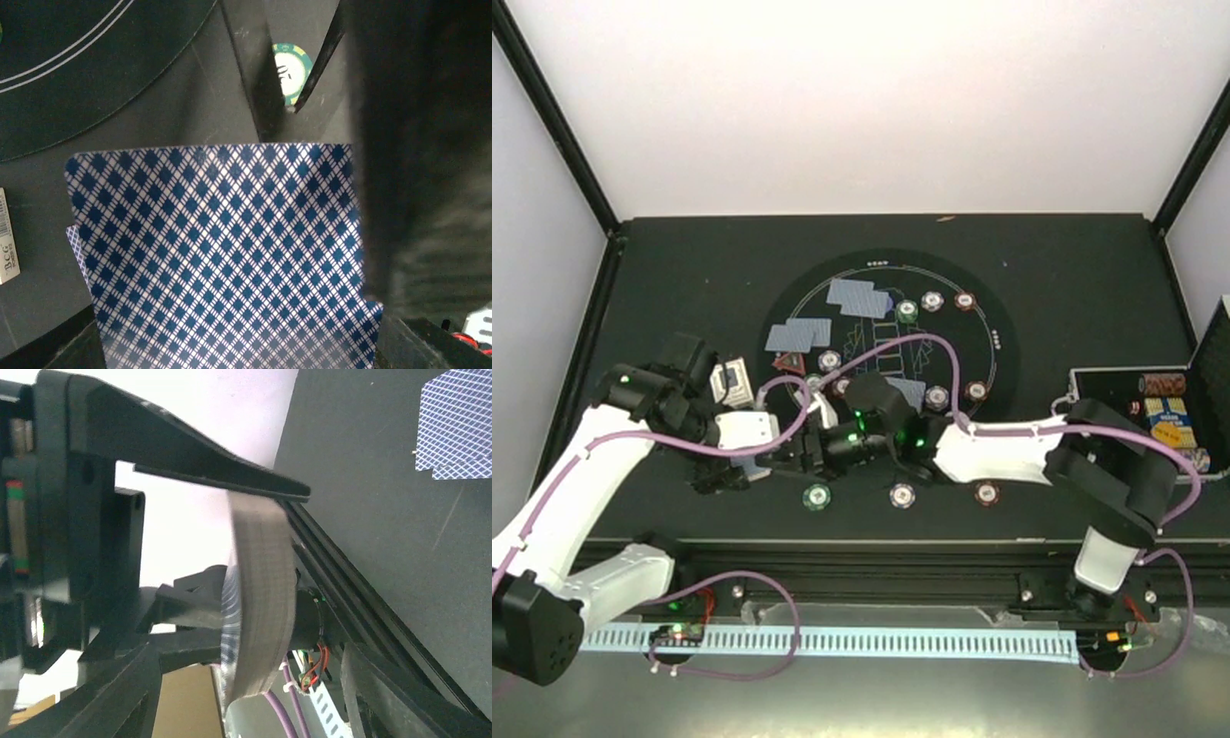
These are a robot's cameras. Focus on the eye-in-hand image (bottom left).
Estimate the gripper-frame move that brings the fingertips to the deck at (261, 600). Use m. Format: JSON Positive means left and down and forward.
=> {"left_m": -0.002, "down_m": -0.025, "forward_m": -0.004}
